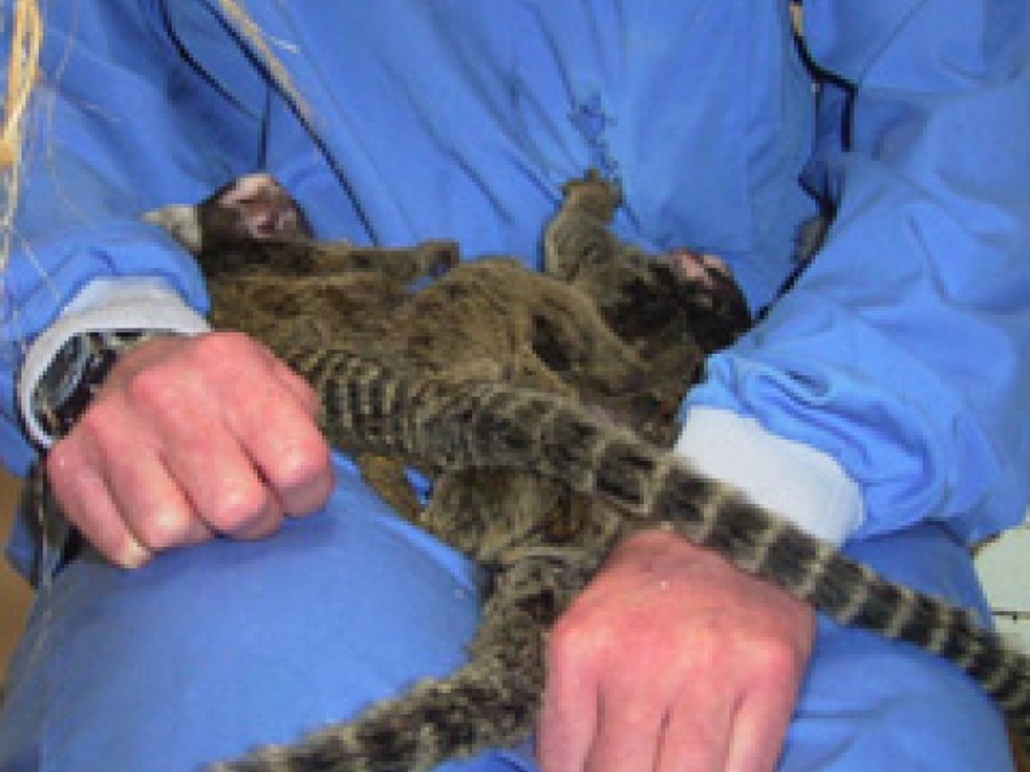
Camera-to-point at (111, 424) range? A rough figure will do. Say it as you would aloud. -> fifty-seven centimetres
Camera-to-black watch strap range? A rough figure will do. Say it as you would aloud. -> sixty-one centimetres
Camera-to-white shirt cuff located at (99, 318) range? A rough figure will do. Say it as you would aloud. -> sixty-one centimetres
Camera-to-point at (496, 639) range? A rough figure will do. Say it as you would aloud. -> fifty-eight centimetres
